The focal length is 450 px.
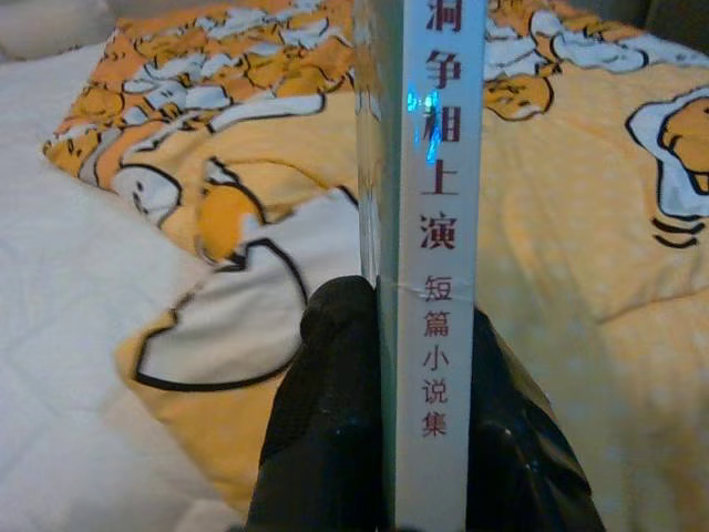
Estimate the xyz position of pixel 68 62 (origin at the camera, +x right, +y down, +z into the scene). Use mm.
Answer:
(-625, -443, 966)

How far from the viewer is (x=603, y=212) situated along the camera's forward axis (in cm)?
37.6

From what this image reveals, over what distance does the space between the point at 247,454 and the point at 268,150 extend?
251 mm

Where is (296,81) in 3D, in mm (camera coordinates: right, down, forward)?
(-89, -268, 646)

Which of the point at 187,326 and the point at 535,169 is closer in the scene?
the point at 187,326

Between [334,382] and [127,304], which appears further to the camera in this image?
[127,304]

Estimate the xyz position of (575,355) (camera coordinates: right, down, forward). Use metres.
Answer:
(0.136, 0.055, 0.281)

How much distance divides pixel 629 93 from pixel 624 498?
44.5cm

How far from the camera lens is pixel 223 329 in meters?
0.29

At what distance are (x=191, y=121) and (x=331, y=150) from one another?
0.645 ft

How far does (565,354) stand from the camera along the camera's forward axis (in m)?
0.28

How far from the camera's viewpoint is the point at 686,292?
0.33 metres

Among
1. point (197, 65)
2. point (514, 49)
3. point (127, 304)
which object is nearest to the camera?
point (127, 304)

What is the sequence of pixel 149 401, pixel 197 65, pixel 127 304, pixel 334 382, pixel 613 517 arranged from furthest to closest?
pixel 197 65 → pixel 127 304 → pixel 149 401 → pixel 613 517 → pixel 334 382

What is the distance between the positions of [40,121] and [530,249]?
799 millimetres

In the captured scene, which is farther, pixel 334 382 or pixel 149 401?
pixel 149 401

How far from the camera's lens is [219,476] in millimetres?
280

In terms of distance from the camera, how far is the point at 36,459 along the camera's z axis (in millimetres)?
311

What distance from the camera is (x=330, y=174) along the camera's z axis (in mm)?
373

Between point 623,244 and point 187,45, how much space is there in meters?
0.90

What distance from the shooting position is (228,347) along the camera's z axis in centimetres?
28.7

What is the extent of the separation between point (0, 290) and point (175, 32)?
0.78m

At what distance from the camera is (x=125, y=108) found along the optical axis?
715 millimetres
